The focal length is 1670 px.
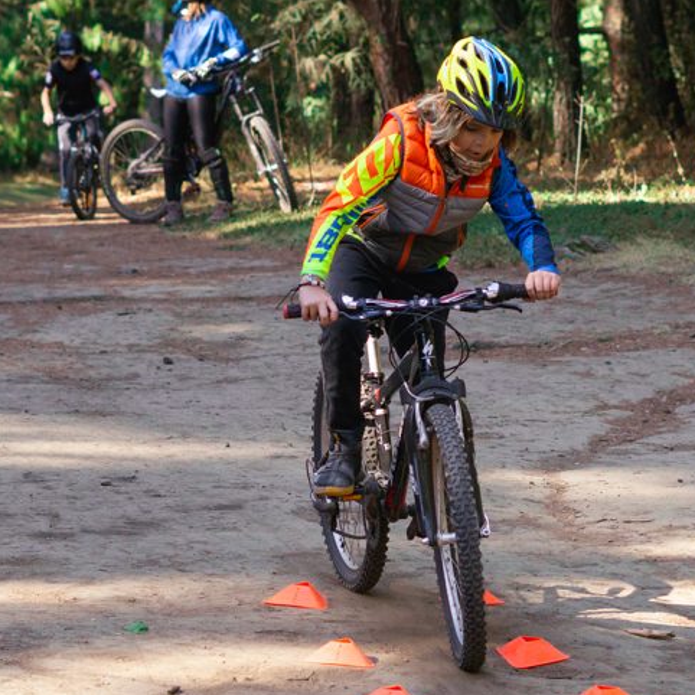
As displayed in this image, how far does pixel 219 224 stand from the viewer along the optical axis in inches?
639

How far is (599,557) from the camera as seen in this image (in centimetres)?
619

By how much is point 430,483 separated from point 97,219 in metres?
13.9

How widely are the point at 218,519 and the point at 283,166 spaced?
32.4ft

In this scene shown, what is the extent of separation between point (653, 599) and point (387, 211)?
1641 mm

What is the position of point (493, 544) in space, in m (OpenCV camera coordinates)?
(0.56, 0.75, 6.37)

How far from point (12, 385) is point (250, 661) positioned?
4.61 m

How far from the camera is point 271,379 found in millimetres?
9335

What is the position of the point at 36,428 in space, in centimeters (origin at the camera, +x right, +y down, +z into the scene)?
(-148, 39, 797)

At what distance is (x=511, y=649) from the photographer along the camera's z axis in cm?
505

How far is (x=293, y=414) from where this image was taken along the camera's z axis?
8.49m

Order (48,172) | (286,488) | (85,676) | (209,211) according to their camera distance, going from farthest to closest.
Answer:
(48,172)
(209,211)
(286,488)
(85,676)

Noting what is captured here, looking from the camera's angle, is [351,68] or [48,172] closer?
[351,68]

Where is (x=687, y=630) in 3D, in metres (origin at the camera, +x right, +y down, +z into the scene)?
(1.09, 0.91, 5.37)

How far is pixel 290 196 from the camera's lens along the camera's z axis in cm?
1636

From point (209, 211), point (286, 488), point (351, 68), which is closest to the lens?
point (286, 488)

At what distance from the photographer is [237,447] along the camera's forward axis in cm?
773

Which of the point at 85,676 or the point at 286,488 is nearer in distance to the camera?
the point at 85,676

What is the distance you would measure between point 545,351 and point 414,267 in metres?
4.74

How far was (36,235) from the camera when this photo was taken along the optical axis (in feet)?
55.7

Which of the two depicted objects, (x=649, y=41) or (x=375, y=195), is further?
(x=649, y=41)

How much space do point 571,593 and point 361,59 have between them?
16.3m

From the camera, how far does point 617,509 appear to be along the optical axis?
680cm
